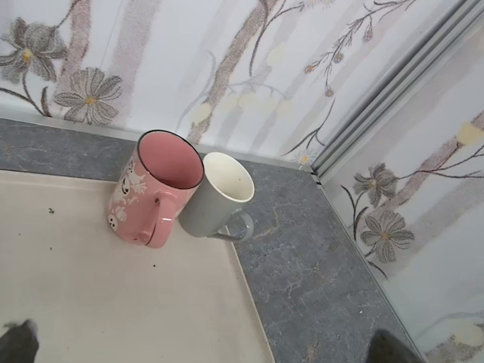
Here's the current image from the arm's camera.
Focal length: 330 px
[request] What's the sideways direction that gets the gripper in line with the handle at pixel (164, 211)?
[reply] left
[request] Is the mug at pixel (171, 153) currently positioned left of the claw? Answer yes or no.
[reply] yes
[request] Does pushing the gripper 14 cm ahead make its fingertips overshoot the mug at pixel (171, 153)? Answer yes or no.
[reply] no
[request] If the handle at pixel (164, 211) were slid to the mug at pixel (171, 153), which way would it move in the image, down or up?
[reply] up
